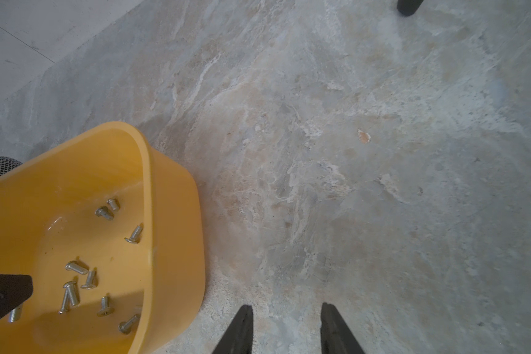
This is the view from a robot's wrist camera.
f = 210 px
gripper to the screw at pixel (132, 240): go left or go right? left
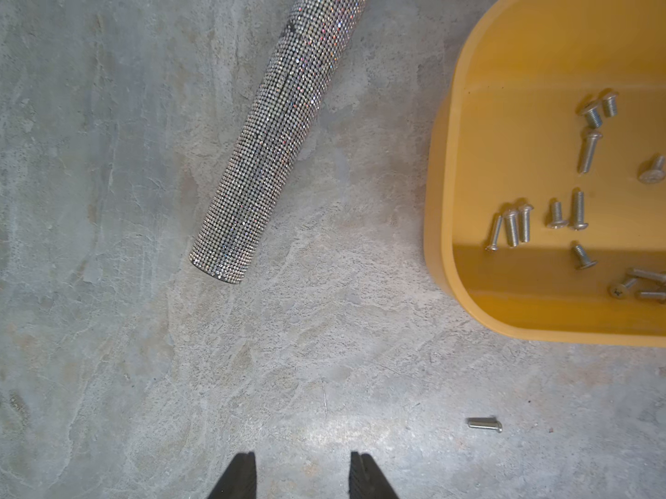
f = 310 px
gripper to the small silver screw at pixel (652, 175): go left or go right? right
